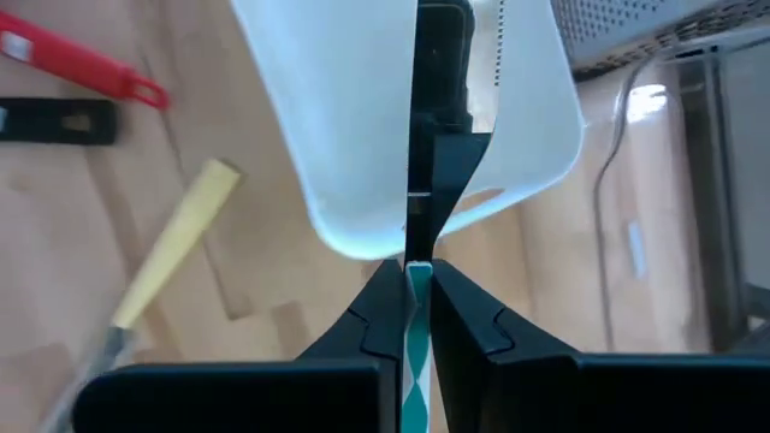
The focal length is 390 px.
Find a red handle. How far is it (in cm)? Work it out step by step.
Pixel: (33, 46)
Endpoints: (74, 81), (88, 48)
Size in the image = sqrt((88 - 74)**2 + (81 - 48)**2) = 36 px
Physical size ~ 1.8 cm
Distance from the camera = focal length * physical size / size in the image = 390 * 1.8 / 36 = 19.5 cm
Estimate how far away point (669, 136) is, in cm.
30.0
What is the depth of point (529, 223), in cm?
28.1
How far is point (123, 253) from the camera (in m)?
0.221
